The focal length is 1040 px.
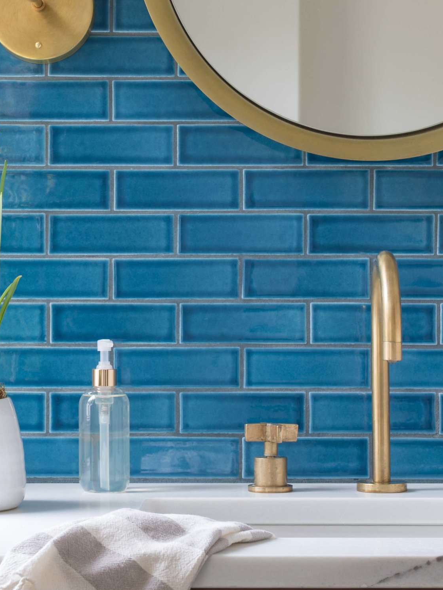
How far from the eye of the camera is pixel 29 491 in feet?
4.88

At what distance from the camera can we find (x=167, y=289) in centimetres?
158

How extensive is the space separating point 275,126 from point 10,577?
0.82 meters

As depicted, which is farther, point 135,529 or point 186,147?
point 186,147

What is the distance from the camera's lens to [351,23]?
5.11 feet

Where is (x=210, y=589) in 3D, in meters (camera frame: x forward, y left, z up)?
(1.05, 0.01, -0.29)

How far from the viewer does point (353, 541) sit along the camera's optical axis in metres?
1.12

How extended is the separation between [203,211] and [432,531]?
22.2 inches

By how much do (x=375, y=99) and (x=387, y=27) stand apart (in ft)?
0.36

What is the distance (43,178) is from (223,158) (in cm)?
28

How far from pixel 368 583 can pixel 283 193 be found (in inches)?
27.3

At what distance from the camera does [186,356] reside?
5.18ft

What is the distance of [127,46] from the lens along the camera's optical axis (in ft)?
5.16

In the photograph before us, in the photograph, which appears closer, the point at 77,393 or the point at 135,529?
the point at 135,529

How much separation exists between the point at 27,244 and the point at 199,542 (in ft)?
2.19

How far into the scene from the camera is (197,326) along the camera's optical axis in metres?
1.58

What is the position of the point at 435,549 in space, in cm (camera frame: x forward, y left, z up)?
(108, -22, -26)

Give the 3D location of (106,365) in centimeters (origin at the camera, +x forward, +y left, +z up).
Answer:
(143, 16, -10)

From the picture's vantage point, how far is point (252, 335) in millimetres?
1584

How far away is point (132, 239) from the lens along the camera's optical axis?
158 centimetres

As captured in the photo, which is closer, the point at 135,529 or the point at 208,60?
the point at 135,529
